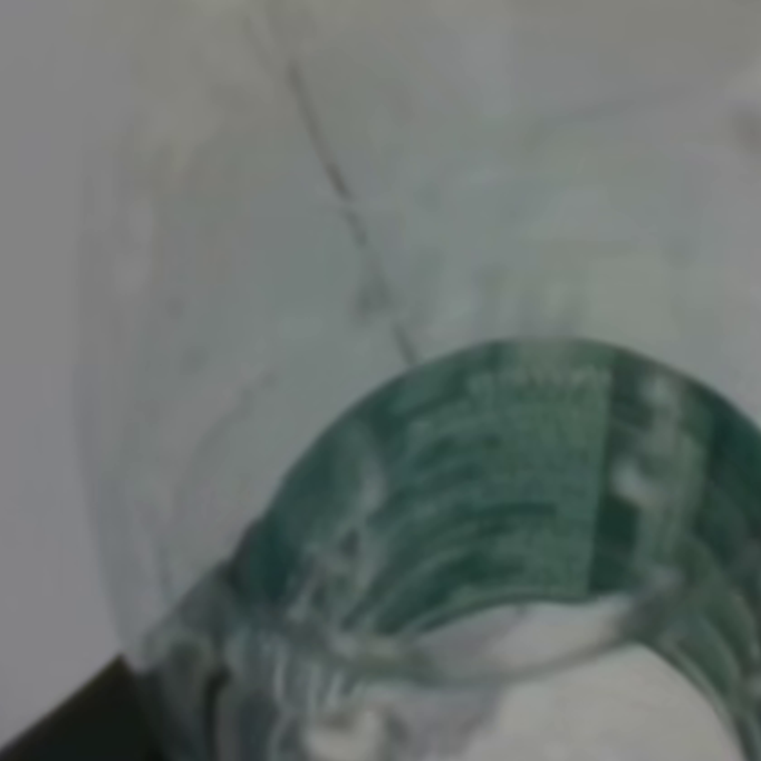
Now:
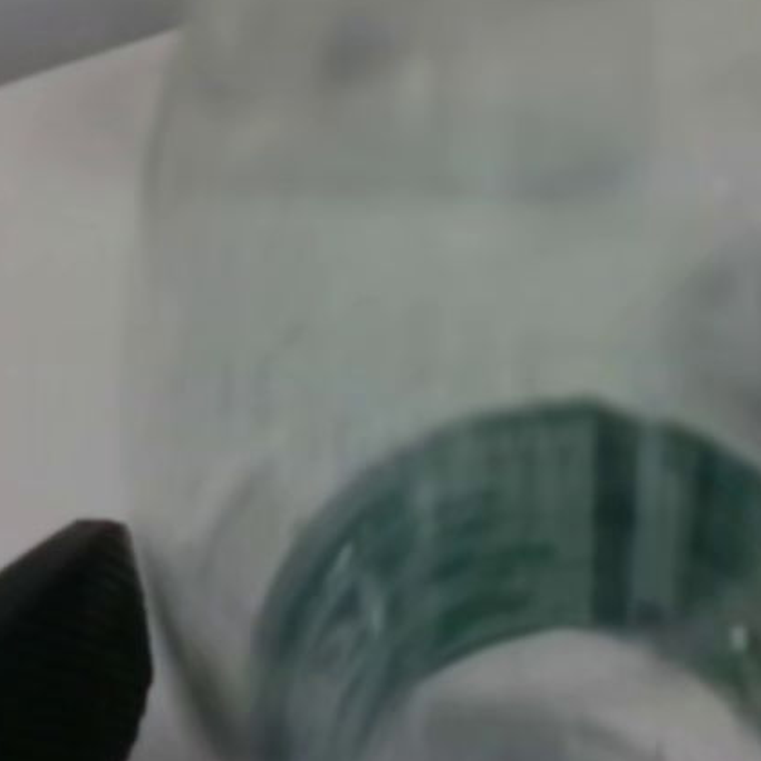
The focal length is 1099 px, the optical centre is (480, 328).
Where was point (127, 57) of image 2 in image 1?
out of view
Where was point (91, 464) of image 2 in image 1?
out of view
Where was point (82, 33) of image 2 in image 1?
out of view
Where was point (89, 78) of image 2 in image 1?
out of view
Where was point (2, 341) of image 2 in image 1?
out of view
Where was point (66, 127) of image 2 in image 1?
out of view
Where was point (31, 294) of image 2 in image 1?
out of view
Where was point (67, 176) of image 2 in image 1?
out of view
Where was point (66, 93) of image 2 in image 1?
out of view
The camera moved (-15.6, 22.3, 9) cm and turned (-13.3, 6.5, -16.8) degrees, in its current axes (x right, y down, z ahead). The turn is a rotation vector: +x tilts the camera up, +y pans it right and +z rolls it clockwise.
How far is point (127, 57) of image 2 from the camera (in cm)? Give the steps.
Same point in image 1: out of view, so can't triangulate
Depth by eye ≈ 32.8 cm
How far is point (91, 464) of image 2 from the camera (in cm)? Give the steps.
Same point in image 1: out of view, so can't triangulate
Depth by eye ≈ 20.2 cm
